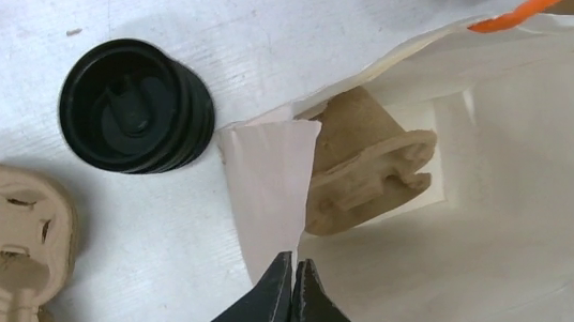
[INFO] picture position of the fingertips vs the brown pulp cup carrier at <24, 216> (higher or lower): Lower.
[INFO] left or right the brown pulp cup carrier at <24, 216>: Left.
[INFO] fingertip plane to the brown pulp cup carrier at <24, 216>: 130 millimetres.
